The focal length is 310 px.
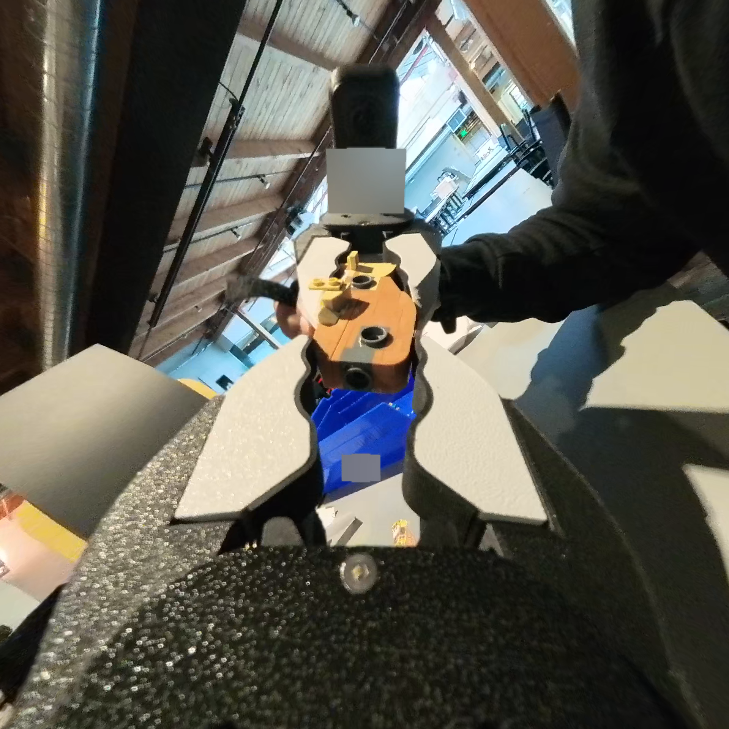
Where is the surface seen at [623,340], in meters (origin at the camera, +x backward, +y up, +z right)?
(-0.319, 0.026, 0.270)

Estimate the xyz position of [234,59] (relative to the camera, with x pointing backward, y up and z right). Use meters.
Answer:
(-3.027, 3.016, -1.287)

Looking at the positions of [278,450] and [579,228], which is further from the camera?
[579,228]

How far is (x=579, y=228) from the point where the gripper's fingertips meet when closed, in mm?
316

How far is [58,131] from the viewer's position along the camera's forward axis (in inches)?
64.52

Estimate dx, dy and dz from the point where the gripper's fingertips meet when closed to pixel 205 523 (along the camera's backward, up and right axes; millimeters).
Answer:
(83, -42, -31)

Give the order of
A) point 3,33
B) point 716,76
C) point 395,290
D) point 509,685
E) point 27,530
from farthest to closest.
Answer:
point 3,33
point 27,530
point 716,76
point 395,290
point 509,685

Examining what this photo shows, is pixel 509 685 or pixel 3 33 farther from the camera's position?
pixel 3 33

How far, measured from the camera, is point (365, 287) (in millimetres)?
154

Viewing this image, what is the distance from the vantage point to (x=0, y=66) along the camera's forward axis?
189.6 centimetres

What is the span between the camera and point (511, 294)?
33.0cm

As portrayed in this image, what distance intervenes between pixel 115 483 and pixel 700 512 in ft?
2.394

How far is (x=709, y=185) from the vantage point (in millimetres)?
216

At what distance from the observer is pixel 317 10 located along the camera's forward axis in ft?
11.281

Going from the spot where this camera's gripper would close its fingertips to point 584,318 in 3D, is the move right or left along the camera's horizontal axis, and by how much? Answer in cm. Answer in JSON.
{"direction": "right", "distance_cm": 28.3}

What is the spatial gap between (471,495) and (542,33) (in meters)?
1.779

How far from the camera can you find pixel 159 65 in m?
1.799

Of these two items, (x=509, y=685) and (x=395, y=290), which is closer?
(x=509, y=685)

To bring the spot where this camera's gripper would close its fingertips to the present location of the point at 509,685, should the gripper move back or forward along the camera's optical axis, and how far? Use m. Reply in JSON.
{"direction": "back", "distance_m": 0.104}

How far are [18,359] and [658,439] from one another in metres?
5.340

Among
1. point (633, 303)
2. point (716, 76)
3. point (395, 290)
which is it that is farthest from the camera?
point (633, 303)

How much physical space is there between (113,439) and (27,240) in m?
3.574

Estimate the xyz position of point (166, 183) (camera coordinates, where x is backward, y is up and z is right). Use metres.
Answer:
(-2.230, 1.316, -1.441)

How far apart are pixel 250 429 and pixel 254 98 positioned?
16.581 ft

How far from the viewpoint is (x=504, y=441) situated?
0.078 m

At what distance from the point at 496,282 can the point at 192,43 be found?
2430mm

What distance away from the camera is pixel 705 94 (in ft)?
0.597
